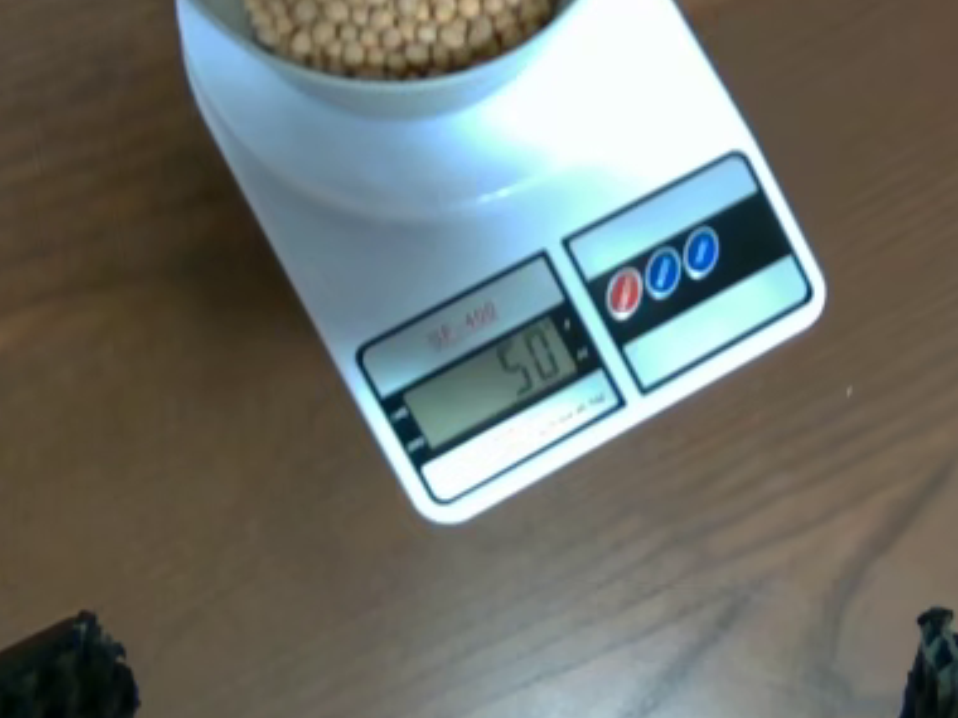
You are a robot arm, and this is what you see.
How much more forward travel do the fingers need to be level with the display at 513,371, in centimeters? ~16.0cm.
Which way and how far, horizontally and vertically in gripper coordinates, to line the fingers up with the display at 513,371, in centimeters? Left 0.3cm, then down 3.5cm.
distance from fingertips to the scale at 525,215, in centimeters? ~18.3cm.
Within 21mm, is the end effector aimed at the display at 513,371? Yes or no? No.
